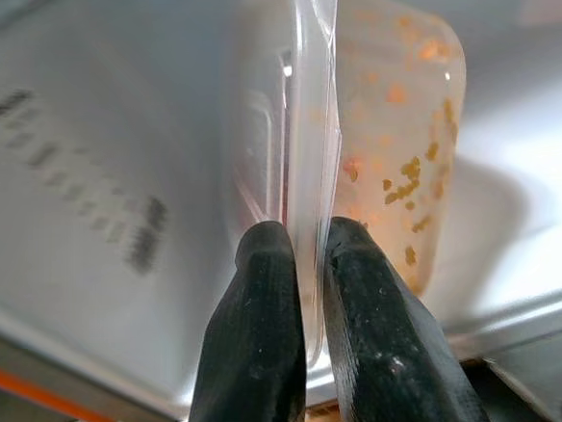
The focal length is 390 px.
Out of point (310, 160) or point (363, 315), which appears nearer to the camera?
point (363, 315)

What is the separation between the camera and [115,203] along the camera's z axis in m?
0.232

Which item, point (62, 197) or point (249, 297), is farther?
point (62, 197)

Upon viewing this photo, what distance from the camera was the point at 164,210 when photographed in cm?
25.1

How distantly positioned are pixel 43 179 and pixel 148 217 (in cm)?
6.4

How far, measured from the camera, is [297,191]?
9.3 centimetres

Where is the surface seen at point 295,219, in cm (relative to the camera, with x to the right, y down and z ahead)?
(0.4, 0.2, 9.1)

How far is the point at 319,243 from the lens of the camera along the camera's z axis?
3.46 inches

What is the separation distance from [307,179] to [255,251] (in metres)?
0.025

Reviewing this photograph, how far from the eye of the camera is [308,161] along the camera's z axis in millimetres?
93

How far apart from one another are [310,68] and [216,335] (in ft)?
0.198

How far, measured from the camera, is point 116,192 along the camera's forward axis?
237 millimetres

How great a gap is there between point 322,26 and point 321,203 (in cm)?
3.9

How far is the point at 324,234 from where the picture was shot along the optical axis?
0.088 meters

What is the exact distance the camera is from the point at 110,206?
0.745ft

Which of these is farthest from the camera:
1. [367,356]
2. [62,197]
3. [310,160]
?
[62,197]

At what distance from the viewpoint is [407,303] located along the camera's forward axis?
64 mm

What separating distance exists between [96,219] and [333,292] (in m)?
0.182

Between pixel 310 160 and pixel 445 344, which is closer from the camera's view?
pixel 445 344

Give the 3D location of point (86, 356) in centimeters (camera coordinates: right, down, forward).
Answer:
(-8.8, 6.6, 17.4)

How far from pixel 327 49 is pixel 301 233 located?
4.2cm

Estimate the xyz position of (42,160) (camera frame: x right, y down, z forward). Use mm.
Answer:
(-126, -27, 201)

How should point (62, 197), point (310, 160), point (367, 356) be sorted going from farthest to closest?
point (62, 197) > point (310, 160) > point (367, 356)
